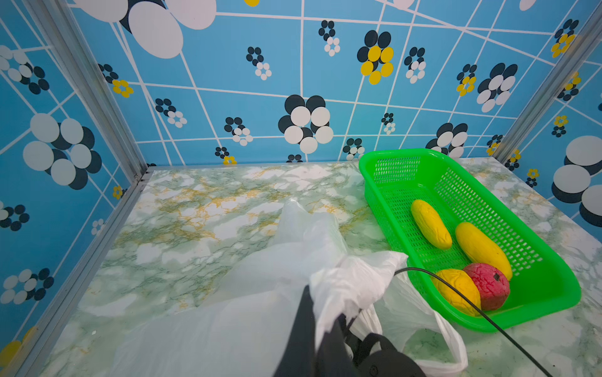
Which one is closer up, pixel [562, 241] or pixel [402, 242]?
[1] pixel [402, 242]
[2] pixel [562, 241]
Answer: 1
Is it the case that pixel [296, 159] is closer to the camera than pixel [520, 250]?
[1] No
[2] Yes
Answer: 1
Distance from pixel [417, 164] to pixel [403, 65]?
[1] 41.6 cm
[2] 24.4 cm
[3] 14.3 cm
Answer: 2
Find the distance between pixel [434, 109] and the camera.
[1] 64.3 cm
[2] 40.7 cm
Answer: 1
